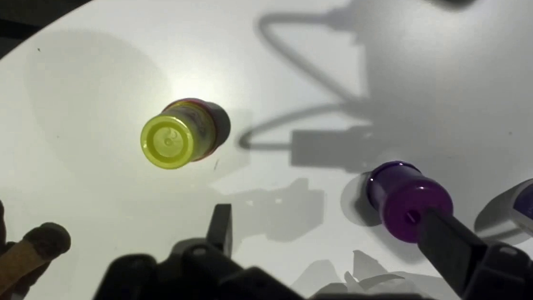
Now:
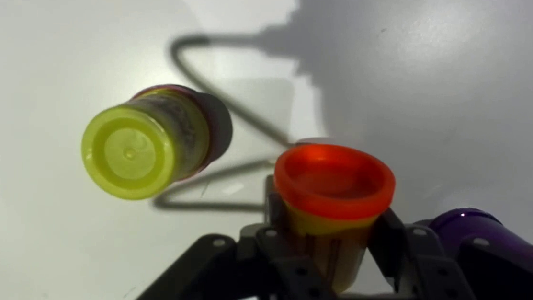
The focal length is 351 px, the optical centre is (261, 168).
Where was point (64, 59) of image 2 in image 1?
[118, 88]
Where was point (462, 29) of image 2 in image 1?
[375, 40]
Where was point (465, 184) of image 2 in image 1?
[394, 144]
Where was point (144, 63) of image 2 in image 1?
[169, 85]
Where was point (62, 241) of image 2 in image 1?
[126, 210]
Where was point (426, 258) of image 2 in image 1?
on the gripper
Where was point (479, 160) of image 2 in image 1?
[401, 126]
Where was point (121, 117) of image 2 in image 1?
[161, 121]
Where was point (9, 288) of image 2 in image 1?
[92, 247]
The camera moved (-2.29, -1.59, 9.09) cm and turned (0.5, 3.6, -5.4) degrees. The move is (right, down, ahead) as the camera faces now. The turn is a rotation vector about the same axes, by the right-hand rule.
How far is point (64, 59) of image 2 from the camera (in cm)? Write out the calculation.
Match in image 1: (118, 88)
Lens distortion: small
With the camera's turn undone = (118, 88) rotated by (-0.5, -3.6, 5.4) degrees = (100, 75)
Parallax in x = 100 - 64 = 36 px
Pixels from centre = 100 - 261 = -161 px
Depth = (focal length * move right - pixels from centre * move ahead) / parallax = (351 * (-2.29) - (-161) * 9.09) / 36 = (-803.79 - (-1463.49)) / 36 = 659.7 / 36 = 18.3 cm
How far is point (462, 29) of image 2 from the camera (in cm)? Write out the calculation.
Match in image 1: (375, 40)
Lens distortion: small
With the camera's turn undone = (375, 40) rotated by (-0.5, -3.6, 5.4) degrees = (362, 56)
Parallax in x = 362 - 462 = -100 px
Pixels from centre = 362 - 261 = 101 px
Depth = (focal length * move right - pixels from centre * move ahead) / parallax = (351 * (-2.29) - 101 * 9.09) / (-100) = (-803.79 - 918.09) / (-100) = -1721.88 / (-100) = 17.2 cm
